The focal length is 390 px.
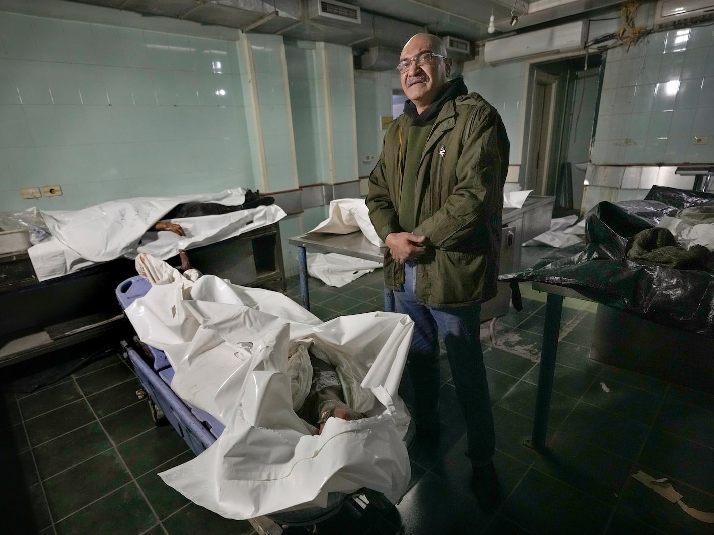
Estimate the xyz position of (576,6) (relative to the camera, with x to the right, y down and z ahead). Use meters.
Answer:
(2.11, -2.51, 3.63)

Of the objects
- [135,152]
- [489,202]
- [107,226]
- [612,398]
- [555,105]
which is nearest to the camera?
[489,202]

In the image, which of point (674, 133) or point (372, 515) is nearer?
point (372, 515)

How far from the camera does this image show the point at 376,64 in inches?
174

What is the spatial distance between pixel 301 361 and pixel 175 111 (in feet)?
9.98

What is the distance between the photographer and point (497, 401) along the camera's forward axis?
2.13 m

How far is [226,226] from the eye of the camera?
3.15 metres

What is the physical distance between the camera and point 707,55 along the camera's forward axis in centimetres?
359

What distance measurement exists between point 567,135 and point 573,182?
2.59 feet

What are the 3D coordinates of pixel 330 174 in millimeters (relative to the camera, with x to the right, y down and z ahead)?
(-301, -1086, 4530)

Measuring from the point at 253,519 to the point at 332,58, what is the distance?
4.22m

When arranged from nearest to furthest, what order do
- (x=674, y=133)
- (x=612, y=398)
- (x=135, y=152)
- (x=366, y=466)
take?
(x=366, y=466) < (x=612, y=398) < (x=135, y=152) < (x=674, y=133)

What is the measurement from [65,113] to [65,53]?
0.41 meters

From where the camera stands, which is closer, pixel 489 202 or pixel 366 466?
pixel 366 466

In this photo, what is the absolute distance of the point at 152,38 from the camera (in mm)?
3202

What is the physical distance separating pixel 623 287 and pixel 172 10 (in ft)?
11.6

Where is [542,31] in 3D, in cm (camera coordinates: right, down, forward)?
(210, -266, 429)

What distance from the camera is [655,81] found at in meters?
3.94

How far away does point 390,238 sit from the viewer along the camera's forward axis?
1516 millimetres

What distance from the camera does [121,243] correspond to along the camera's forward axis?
2.69 metres

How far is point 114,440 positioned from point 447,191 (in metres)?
2.10

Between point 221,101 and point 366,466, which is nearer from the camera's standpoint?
point 366,466

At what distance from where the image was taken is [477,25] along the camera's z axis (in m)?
4.37
